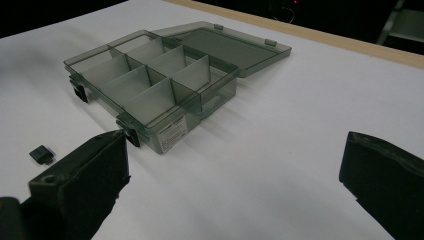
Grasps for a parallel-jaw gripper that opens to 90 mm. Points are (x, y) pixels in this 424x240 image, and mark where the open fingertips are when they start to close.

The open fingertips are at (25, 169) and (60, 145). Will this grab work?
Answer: Yes

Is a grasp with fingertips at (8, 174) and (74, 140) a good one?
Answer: Yes

